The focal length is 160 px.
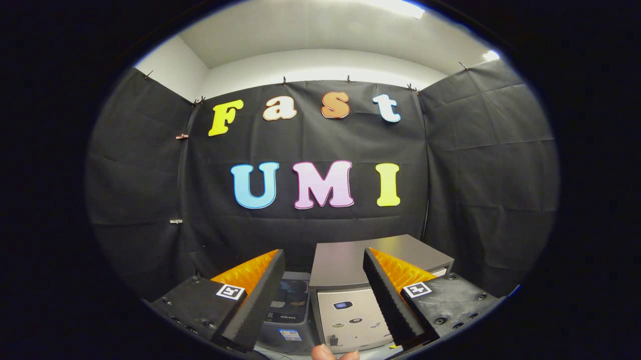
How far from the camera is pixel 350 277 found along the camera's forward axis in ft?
1.095

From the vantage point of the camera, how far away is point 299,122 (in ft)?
3.263

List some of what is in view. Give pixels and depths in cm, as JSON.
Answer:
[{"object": "washing machine", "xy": [350, 280], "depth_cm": 32.1}]

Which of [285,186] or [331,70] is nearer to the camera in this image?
[285,186]

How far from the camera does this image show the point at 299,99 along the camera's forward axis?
1.006m

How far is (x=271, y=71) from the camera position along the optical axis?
1.041 m

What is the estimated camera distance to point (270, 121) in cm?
98.6

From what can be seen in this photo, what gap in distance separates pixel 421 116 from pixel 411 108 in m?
0.110

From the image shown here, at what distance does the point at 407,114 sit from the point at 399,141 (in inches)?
11.26

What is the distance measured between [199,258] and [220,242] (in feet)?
0.986

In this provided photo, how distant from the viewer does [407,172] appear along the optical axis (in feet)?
3.266

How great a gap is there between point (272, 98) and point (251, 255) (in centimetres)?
127.6

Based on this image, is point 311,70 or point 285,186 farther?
point 311,70

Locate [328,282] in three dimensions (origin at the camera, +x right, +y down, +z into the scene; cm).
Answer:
(0.9, 25.2, 31.6)

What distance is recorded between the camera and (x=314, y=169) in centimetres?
98.5

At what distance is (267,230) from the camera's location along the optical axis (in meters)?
0.936

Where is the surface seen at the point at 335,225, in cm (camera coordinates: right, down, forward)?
(6.5, 26.8, 96.5)
